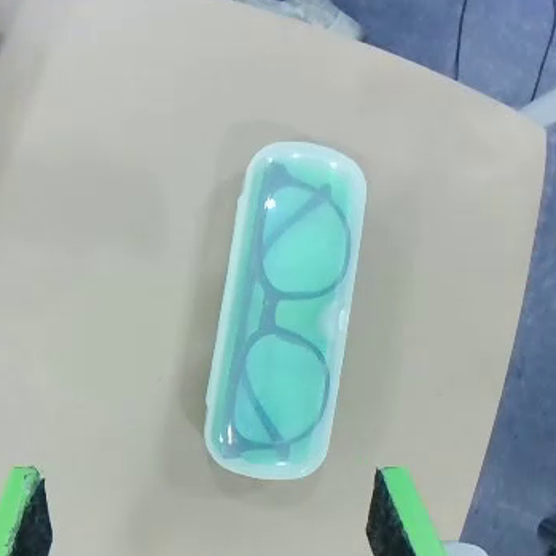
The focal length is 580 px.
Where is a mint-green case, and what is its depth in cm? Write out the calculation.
Position in the image: (279, 343)
Endpoints: (258, 477), (312, 144)
Size in pixels = √((312 - 258)² + (477 - 144)²) = 337 px
Real size ≈ 16.3 cm
Distance from the camera = focal length × real size / size in pixels = 580 × 16.3 / 337 = 28.1 cm
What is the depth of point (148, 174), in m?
0.283
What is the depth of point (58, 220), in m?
0.277
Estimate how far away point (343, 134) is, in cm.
29.9
